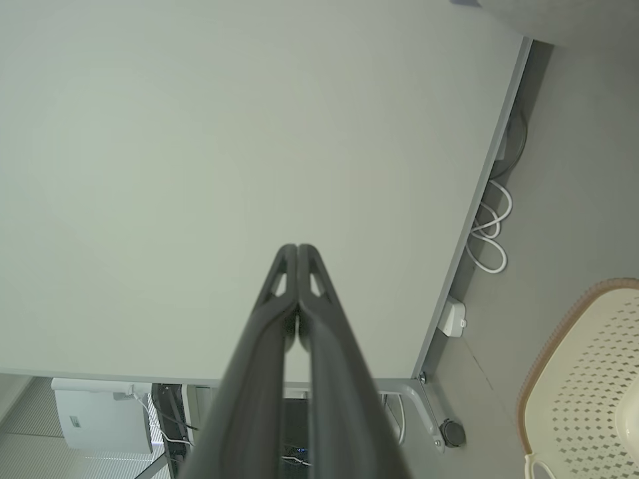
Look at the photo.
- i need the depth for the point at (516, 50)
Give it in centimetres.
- 59.4 cm
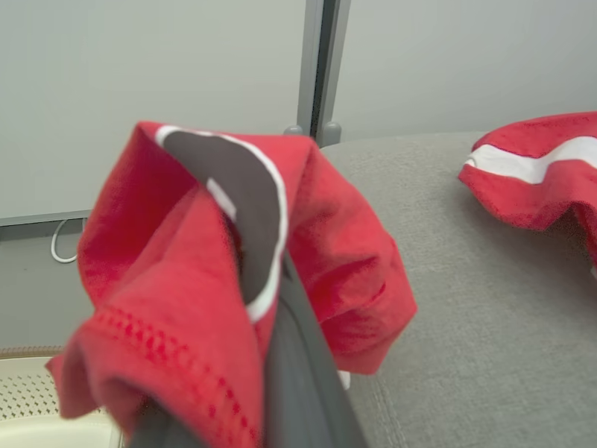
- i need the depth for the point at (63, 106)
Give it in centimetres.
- 57.0 cm
